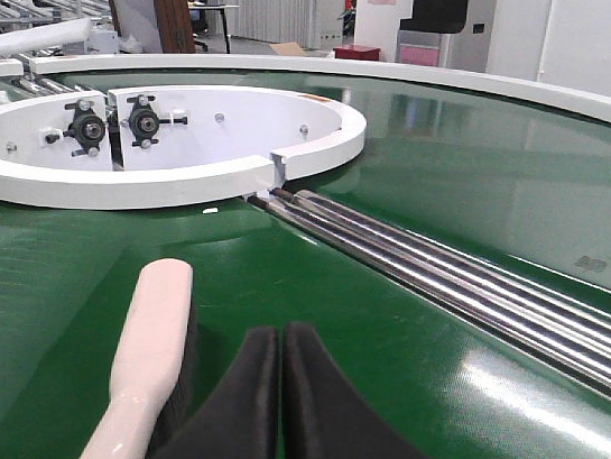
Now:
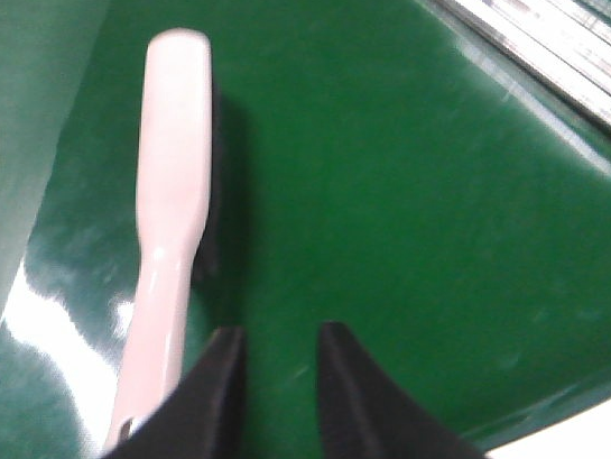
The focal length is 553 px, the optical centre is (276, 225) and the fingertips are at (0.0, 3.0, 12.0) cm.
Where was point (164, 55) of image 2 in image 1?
[154, 271]
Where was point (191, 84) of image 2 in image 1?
[174, 287]
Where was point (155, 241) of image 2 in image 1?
[125, 385]
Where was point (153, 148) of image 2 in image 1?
[134, 327]
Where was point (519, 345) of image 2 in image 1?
out of view
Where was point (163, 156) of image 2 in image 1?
[142, 331]
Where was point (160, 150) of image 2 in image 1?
[141, 327]
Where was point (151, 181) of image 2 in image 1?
[129, 347]
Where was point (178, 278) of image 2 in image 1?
[145, 409]
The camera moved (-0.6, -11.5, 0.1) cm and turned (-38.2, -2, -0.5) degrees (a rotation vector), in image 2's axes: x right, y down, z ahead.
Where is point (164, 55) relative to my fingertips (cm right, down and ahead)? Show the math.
In image 1: (154, 271)
Lens distortion: small
Corrected for the turn = (154, 271) rotated by (38.2, 2, 0.5) degrees = (155, -140)
Shift in y = -140 - 55 = -195 px
Pixels from centre = -140 - 225 = -365 px
Depth = (focal length · move down - pixels from centre · move ahead) / shift = (553 · (-11.5) - (-365) · 0.1) / (-195) = (-6359.5 - (-36.5)) / (-195) = -6323 / (-195) = 32.4 cm
Right of the camera = (x - centre x) · depth / focal length = (164 - 276) · 32.4 / 553 = -6.6 cm
Down from the camera = (y - centre y) · depth / focal length = (55 - 225) · 32.4 / 553 = -10.0 cm
From the fingertips = (right, down, depth) - fingertips = (-6.6, -10.0, 32.4) - (0.0, 3.0, 12.0) = (-6.6, -13.0, 20.4) cm
Between the fingers? no
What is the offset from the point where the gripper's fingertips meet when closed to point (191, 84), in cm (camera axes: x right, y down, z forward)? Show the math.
In image 1: (174, 287)
Lens distortion: small
Corrected for the turn = (174, 287) rotated by (38.2, 2, 0.5) degrees = (180, -118)
Shift in y = -118 - 84 = -202 px
Pixels from centre = -118 - 225 = -343 px
Depth = (focal length · move down - pixels from centre · move ahead) / shift = (553 · (-11.5) - (-343) · 0.1) / (-202) = (-6359.5 - (-34.3)) / (-202) = -6325.2 / (-202) = 31.3 cm
Right of the camera = (x - centre x) · depth / focal length = (191 - 276) · 31.3 / 553 = -4.8 cm
Down from the camera = (y - centre y) · depth / focal length = (84 - 225) · 31.3 / 553 = -8.0 cm
From the fingertips = (right, down, depth) - fingertips = (-4.8, -8.0, 31.3) - (0.0, 3.0, 12.0) = (-4.8, -11.0, 19.3) cm
Between the fingers? no
